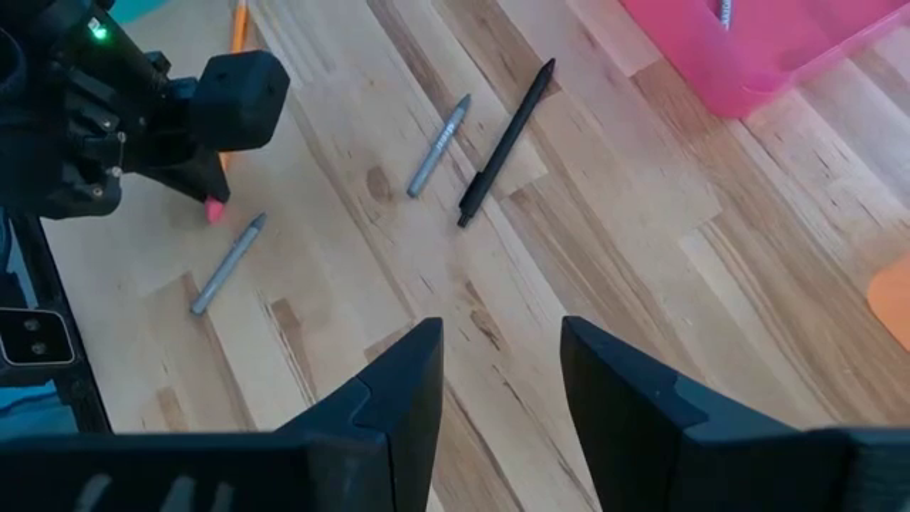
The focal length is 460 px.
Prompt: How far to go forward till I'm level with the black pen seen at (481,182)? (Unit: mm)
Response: 231 millimeters.

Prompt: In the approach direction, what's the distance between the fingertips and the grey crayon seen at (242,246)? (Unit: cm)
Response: 22.5 centimeters.

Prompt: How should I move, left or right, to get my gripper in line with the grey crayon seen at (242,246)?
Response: Left.

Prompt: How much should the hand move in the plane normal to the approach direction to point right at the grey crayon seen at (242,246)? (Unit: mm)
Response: Left: 176 millimeters; down: 57 millimeters.

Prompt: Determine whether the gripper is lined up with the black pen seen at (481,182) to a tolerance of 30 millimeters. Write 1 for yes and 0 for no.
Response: 1

